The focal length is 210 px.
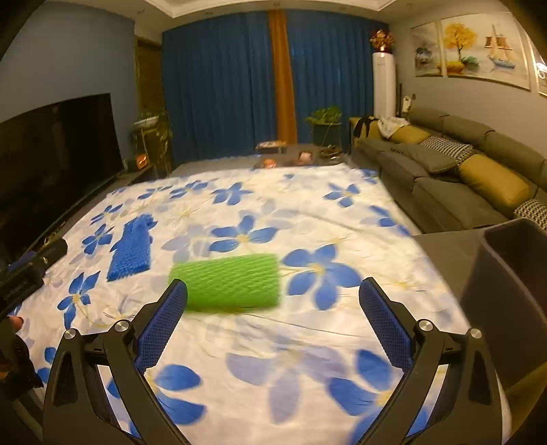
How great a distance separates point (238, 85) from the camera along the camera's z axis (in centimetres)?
261.6

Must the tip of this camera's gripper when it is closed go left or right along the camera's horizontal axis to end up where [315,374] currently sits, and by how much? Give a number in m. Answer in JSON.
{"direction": "right", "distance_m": 0.035}

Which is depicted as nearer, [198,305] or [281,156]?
[198,305]

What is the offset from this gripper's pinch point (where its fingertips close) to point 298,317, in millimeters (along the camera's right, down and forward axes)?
(25, 56, 65)

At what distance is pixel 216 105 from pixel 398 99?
280.9cm

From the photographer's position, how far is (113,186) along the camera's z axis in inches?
57.71

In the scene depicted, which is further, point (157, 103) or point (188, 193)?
point (157, 103)

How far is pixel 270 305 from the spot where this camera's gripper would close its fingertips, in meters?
0.093

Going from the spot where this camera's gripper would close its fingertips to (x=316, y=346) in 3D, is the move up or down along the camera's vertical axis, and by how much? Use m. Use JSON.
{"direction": "down", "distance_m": 0.074}

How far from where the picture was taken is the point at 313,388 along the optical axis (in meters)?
0.130

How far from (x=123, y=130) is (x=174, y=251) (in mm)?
2342

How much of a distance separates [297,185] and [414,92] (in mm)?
3063

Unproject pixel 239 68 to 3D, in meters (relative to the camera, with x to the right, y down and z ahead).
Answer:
(-0.476, -2.282, 2.475)

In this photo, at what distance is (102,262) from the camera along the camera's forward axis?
0.895 feet

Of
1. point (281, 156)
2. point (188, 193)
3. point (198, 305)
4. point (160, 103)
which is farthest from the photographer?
point (160, 103)

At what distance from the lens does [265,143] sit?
1.783 metres

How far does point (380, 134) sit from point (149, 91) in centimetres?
315.1

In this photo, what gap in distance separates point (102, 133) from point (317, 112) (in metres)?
1.816

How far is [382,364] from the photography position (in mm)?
138

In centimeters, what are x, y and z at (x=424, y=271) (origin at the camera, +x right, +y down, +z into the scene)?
(20.0, 6.2, 22.0)

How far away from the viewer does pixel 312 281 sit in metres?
0.234

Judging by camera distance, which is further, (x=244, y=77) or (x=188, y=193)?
(x=244, y=77)

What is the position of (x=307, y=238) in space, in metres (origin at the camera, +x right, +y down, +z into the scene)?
(0.051, 0.021, 0.305)

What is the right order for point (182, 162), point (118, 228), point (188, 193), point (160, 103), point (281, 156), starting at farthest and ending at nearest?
point (182, 162) → point (160, 103) → point (281, 156) → point (188, 193) → point (118, 228)

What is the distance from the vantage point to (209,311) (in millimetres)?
204

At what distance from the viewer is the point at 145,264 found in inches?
10.19

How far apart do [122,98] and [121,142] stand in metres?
0.551
